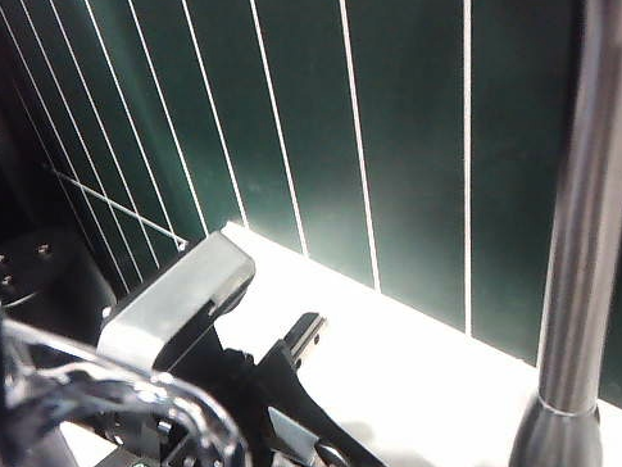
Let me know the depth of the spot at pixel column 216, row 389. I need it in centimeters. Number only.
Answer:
28.5
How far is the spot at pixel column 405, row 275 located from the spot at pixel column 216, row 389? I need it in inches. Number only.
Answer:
6.6
